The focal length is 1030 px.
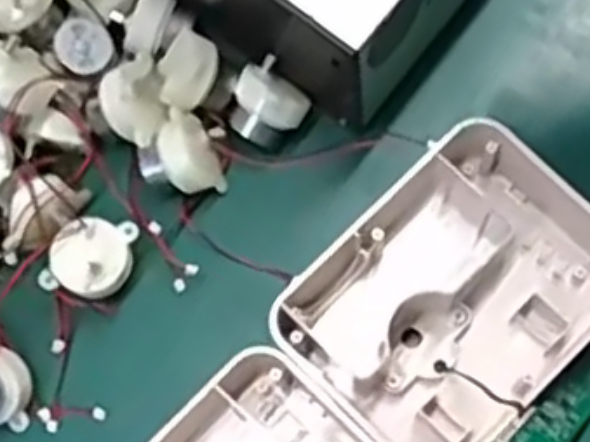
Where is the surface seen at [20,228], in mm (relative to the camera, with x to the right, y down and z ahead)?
(-114, 4, 438)

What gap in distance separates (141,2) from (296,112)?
85 mm

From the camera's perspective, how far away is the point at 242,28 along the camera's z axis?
46.1cm

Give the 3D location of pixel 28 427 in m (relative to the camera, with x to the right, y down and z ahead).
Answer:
(-0.113, 0.088, 0.440)

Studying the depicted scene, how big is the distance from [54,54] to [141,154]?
0.187 feet

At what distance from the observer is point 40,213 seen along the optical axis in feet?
1.430

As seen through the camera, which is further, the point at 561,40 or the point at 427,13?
the point at 561,40

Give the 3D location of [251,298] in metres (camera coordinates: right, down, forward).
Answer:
(-0.019, 0.034, 0.451)

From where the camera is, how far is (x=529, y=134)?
0.485 m

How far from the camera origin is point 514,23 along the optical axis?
473 millimetres

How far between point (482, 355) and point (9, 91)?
0.732ft

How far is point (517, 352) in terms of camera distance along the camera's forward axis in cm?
43.3

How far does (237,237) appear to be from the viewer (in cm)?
46.5

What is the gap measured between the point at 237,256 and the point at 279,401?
69 mm

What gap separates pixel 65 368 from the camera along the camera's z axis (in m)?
0.446

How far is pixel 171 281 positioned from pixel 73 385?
6.1 cm

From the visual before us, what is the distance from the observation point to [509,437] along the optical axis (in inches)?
15.02

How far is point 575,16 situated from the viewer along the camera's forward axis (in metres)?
0.477
